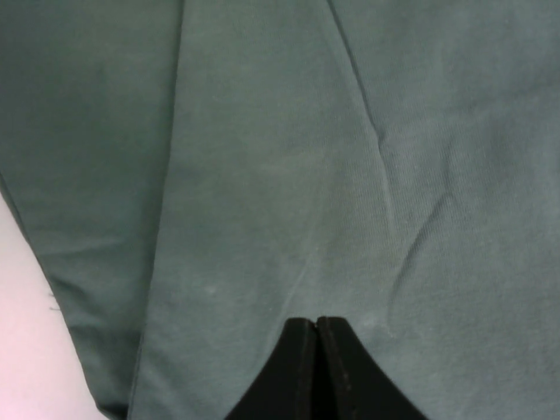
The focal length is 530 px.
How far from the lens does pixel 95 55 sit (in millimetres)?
202

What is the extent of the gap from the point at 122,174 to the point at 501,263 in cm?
13.4

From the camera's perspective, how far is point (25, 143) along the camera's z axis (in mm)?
201

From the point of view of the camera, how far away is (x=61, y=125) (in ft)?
0.656

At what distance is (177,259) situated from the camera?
0.185 meters

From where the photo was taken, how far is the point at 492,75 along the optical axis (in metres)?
0.177

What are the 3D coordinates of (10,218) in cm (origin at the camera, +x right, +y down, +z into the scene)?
(-9.9, 0.3, 19.8)

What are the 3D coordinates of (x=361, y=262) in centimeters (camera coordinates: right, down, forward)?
(2.7, 1.7, 17.5)

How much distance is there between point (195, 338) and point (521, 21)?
15.3 cm

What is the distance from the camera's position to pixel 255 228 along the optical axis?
0.182 meters

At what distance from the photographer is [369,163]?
0.179m

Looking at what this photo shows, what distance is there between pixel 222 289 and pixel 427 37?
0.112 m

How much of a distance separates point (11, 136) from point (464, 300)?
6.78 inches

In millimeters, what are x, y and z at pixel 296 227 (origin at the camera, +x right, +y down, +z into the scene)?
(5, 6, 180)

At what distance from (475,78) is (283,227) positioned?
0.268 ft

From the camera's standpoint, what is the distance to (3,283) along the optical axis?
0.195 metres

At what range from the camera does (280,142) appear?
0.185 m

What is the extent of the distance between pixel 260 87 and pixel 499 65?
0.082 metres
